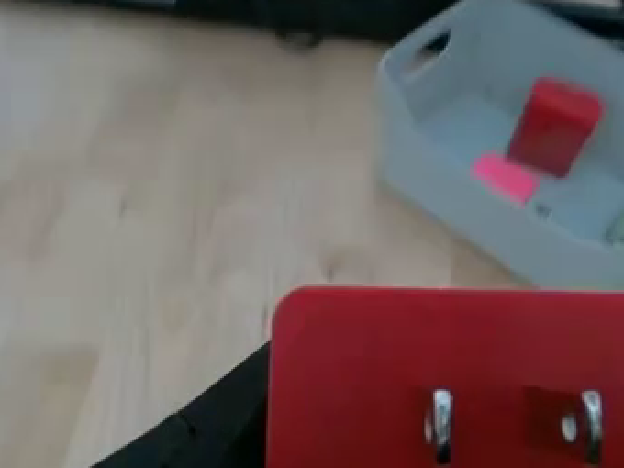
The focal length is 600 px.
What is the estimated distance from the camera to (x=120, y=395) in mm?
292

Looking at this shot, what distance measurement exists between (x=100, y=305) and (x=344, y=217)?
0.146m

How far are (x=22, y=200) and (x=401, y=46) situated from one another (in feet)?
0.778

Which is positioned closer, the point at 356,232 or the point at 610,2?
the point at 356,232

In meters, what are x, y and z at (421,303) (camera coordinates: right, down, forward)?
(0.012, 0.008, 0.064)

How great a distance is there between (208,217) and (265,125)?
0.287 ft

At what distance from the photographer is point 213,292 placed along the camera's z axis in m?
0.330

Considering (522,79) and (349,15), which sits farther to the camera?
(349,15)

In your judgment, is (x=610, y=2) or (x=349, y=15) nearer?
(x=349, y=15)

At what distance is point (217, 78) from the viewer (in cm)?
44.1

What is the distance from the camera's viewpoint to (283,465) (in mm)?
62

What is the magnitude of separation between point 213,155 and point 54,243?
0.109 metres

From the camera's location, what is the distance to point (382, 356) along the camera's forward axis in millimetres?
63

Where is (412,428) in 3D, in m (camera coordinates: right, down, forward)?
(0.011, 0.020, 0.061)

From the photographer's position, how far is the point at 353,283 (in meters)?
0.337

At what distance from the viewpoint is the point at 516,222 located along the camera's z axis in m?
0.313

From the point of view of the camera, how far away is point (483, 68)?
418 millimetres

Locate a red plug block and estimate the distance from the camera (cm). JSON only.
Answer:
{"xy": [470, 410], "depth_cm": 6.1}
